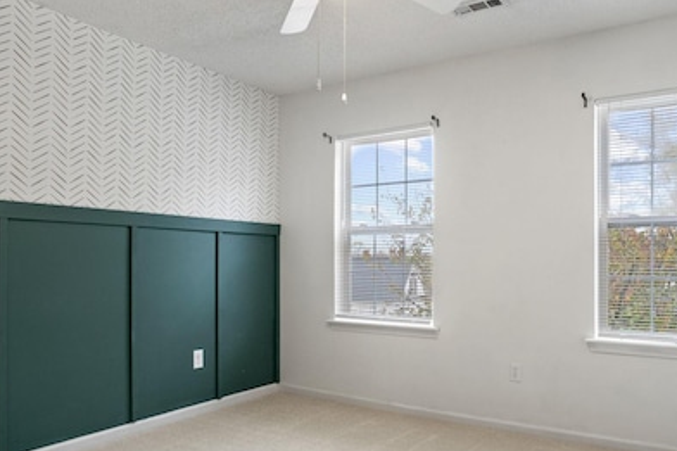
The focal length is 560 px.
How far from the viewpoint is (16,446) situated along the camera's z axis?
122 inches

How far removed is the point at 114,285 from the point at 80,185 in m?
0.65

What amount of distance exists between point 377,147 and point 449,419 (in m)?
2.12

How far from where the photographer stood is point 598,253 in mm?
3357

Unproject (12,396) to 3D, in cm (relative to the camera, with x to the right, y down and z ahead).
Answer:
(-175, 93, 311)

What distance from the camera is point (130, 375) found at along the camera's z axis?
370cm

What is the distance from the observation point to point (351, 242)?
14.9 ft

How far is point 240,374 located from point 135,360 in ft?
3.17

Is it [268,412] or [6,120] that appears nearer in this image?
[6,120]

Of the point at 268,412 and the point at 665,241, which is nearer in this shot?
the point at 665,241

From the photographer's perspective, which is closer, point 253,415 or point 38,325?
point 38,325

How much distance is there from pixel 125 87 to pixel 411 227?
2.17m

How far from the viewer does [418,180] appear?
13.7ft

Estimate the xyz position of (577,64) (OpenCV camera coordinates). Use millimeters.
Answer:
(1496, -997, 3476)

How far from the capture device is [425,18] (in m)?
3.33

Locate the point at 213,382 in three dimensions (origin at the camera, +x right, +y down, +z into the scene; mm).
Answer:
(-933, 1187, 4233)

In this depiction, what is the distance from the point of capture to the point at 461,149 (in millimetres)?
3920

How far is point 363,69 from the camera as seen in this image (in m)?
4.27

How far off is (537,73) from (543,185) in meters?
0.73

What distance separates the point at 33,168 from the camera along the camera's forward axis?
10.8 ft

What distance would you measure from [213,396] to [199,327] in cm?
54
